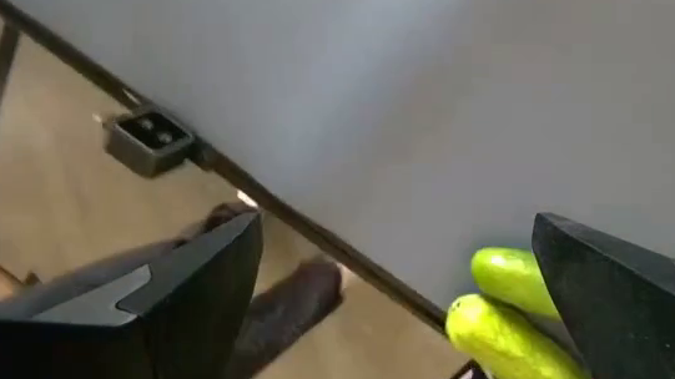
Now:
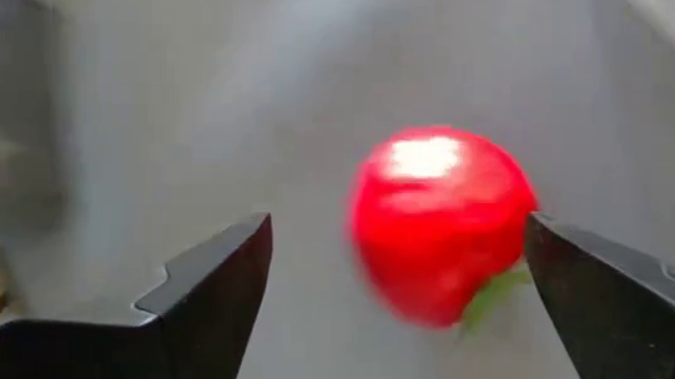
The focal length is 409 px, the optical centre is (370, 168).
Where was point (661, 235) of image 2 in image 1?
out of view
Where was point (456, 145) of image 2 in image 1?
out of view
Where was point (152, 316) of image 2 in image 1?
on the gripper
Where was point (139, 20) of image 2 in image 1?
out of view
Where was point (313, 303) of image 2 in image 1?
out of view
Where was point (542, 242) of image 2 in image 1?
on the gripper
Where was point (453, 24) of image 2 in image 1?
out of view
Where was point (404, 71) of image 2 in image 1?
out of view
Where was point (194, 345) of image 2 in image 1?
on the gripper
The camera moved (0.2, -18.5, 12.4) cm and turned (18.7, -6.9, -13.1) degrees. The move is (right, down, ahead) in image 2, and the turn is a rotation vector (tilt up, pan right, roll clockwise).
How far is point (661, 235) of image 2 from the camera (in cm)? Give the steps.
Same point in image 1: out of view, so can't triangulate
Depth by eye ~ 15.2 cm
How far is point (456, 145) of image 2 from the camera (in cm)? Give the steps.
Same point in image 1: out of view, so can't triangulate
Depth by eye ~ 14.1 cm
